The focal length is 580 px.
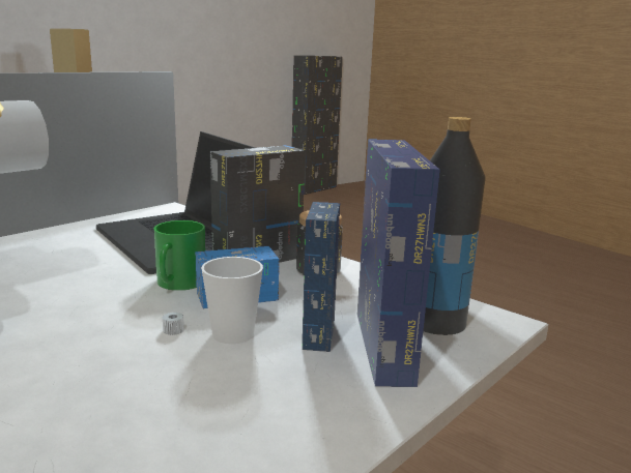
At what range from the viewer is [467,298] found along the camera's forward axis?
86.4 centimetres

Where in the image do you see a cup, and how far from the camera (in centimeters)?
(232, 297), 78.4 centimeters

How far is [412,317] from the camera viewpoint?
697 mm

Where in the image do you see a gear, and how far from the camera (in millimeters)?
(173, 323), 829 millimeters

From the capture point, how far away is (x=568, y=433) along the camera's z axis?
1.64m

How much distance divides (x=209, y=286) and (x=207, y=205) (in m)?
0.55

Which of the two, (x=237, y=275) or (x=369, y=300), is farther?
(x=237, y=275)

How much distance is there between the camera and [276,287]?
95.0cm

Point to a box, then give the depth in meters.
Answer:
(257, 199), 1.058 meters

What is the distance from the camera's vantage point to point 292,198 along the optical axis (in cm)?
110.5

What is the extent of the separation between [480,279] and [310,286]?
6.875ft

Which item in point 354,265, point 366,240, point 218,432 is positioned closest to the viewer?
point 218,432

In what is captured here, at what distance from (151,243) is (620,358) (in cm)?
170.4

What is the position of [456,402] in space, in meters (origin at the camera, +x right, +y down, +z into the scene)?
(0.171, 0.201, 0.708)

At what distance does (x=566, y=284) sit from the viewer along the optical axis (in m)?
2.71

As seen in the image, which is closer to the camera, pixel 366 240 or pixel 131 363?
pixel 131 363

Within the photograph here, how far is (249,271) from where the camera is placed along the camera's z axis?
0.85m

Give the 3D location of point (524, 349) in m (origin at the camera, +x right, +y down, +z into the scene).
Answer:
(0.306, 0.165, 0.855)

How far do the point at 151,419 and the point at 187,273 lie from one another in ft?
1.20

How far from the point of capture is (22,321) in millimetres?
858
